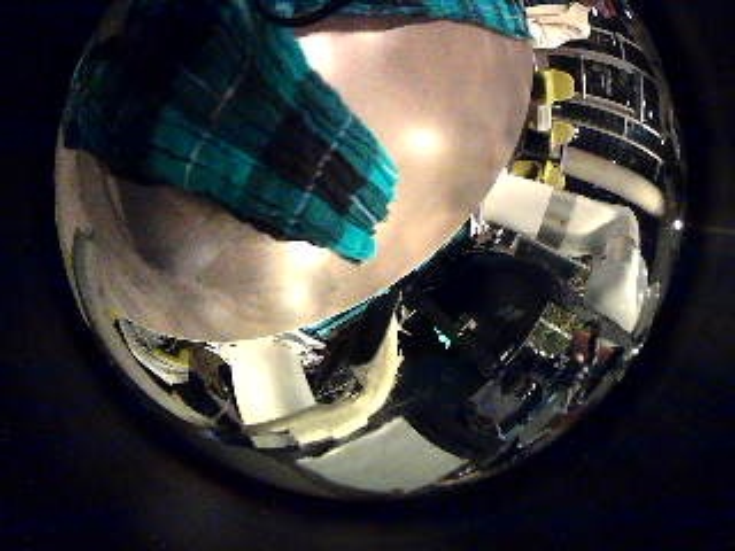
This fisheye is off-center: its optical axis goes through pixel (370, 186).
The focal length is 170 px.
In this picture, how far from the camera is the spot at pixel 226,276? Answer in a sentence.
From the lens, the spot at pixel 226,276 is about 6.5 cm away.
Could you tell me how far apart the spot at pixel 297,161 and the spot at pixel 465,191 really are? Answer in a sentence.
The distance separating the spot at pixel 297,161 and the spot at pixel 465,191 is roughly 14.1 cm.
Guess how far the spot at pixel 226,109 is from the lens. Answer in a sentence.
From where the picture was taken, the spot at pixel 226,109 is about 4.4 cm away.
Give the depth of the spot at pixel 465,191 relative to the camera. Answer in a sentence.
The range from the camera to the spot at pixel 465,191 is 14.5 cm.
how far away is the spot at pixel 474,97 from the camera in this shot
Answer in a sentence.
The distance between the lens and the spot at pixel 474,97 is 11.7 cm.
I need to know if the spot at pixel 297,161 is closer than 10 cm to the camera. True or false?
True.
